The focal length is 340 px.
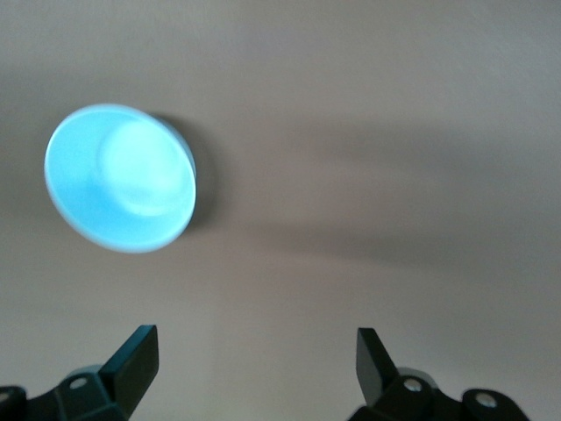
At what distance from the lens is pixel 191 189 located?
0.286m

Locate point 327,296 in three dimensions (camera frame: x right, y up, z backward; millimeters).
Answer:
(47, -90, -359)

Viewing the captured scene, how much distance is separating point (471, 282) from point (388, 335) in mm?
104

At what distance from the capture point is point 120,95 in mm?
287

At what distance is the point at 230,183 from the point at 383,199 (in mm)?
143

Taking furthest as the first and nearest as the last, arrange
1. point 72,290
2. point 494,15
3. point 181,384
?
point 181,384 > point 72,290 > point 494,15

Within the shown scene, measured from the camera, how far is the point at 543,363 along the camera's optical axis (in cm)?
38.5

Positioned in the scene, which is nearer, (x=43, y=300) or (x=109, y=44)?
(x=109, y=44)

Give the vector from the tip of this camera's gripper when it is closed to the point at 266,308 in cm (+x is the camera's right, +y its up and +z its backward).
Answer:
(-0.6, -4.4, -20.3)

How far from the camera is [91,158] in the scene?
0.978ft

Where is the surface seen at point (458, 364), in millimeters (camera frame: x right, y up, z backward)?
(203, -177, -390)

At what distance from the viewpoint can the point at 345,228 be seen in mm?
328

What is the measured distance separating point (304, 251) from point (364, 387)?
0.680 ft

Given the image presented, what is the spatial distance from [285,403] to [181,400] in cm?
13.1

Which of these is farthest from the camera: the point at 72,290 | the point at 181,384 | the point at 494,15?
the point at 181,384

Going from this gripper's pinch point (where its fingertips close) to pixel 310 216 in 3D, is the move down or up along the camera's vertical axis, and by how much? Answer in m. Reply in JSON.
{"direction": "up", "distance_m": 0.056}

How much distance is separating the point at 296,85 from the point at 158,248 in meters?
0.205

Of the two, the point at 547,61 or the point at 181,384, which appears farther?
the point at 181,384

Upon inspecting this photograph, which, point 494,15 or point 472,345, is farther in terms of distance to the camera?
point 472,345

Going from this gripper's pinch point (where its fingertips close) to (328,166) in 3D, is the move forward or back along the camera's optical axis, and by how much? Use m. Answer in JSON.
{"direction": "forward", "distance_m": 0.142}

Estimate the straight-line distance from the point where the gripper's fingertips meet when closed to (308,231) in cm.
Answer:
17.5

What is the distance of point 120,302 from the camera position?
370mm

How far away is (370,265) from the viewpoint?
0.343 meters

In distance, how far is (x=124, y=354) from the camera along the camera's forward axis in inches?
4.84

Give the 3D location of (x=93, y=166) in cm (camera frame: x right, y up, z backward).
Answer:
(-17.0, 4.1, -30.3)

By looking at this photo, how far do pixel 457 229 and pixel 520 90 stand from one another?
129mm

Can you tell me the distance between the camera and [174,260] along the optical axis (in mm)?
348
